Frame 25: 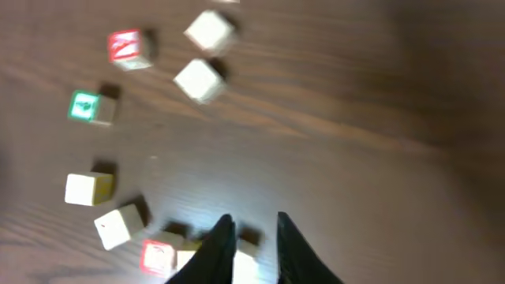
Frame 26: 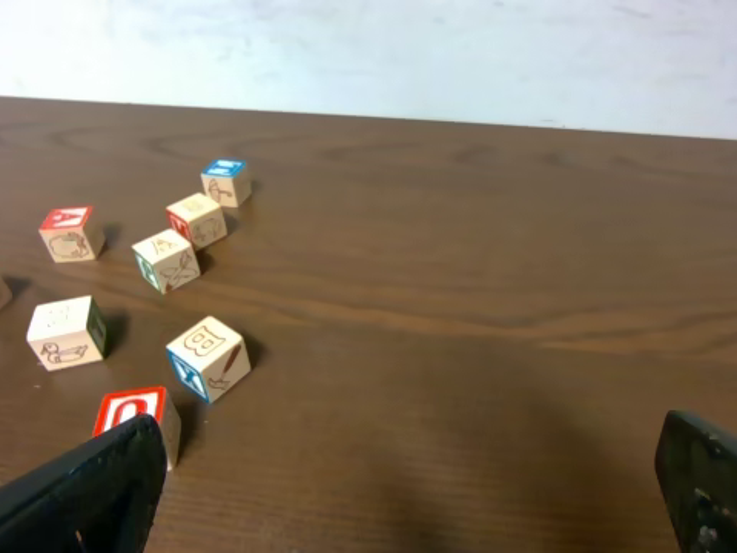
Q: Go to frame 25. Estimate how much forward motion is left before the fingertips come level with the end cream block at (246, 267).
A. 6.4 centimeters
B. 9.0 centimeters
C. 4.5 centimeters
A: B
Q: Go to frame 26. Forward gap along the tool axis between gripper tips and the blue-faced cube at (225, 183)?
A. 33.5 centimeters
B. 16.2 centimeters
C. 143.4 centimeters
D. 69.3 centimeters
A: A
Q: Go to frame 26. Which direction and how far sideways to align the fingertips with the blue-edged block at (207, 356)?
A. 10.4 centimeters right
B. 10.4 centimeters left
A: B
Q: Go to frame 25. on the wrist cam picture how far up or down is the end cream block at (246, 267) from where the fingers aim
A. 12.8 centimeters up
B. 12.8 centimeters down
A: B
